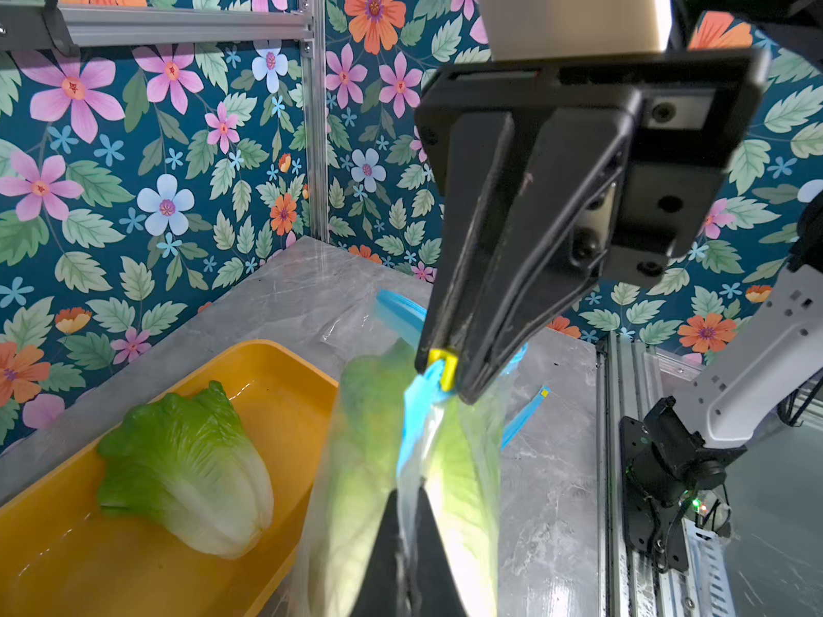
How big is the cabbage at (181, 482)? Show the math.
Physical size ≈ 16.9 cm
Opposite edges: (140, 406), (221, 556)
Size in the image = √((221 − 140)² + (556 − 406)²) = 170 px
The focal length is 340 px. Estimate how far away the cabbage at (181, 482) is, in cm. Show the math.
Depth = focal length × physical size / size in the image = 340 × 16.9 / 170 = 33.8 cm
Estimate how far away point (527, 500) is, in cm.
46.6
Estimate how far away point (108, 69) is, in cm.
40.2
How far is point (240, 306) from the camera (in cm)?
65.8
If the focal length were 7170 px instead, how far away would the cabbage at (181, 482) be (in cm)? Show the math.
Depth = focal length × physical size / size in the image = 7170 × 16.9 / 170 = 712.8 cm
